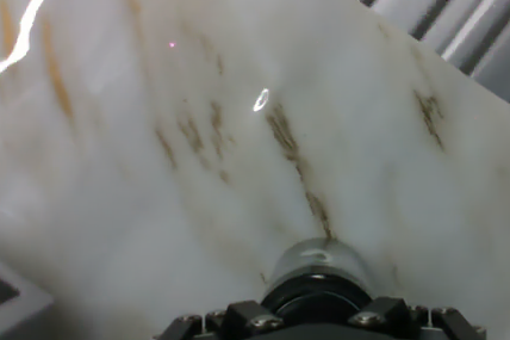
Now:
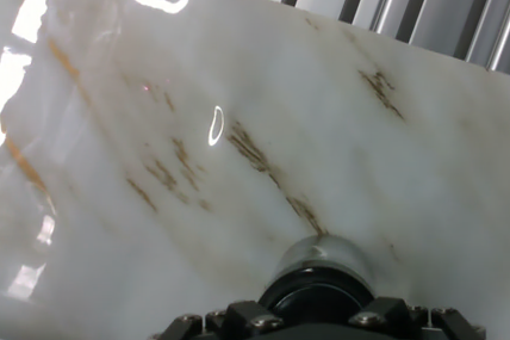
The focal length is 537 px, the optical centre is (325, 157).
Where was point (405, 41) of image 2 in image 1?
[467, 74]
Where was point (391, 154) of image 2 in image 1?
[421, 180]
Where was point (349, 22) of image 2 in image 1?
[419, 39]
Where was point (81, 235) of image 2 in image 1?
[94, 170]
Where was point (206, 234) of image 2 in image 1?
[218, 205]
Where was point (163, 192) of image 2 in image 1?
[188, 152]
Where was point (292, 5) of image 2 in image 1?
[368, 6]
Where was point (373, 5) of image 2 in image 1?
[446, 29]
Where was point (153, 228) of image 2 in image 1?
[167, 184]
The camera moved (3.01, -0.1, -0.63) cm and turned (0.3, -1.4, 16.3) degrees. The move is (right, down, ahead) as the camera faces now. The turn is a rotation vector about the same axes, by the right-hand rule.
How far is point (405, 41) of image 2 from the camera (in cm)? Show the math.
In image 1: (467, 74)
Lens distortion: small
Corrected for the turn = (467, 74) rotated by (-0.3, 1.4, -16.3) degrees = (452, 38)
Parallax in x = 452 − 405 = 47 px
Pixels from centre = 452 − 325 = 127 px
Depth = (focal length × move right − pixels from centre × move ahead) / parallax = (537 × 3.01 − 127 × (-0.63)) / 47 = (1616.37 − (-80.01)) / 47 = 1696.38 / 47 = 36.1 cm
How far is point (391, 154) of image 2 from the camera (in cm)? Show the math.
In image 1: (421, 180)
Lens distortion: small
Corrected for the turn = (421, 180) rotated by (-0.3, 1.4, -16.3) degrees = (437, 153)
Parallax in x = 437 − 391 = 46 px
Pixels from centre = 437 − 325 = 112 px
Depth = (focal length × move right − pixels from centre × move ahead) / parallax = (537 × 3.01 − 112 × (-0.63)) / 46 = (1616.37 − (-70.56)) / 46 = 1686.93 / 46 = 36.7 cm
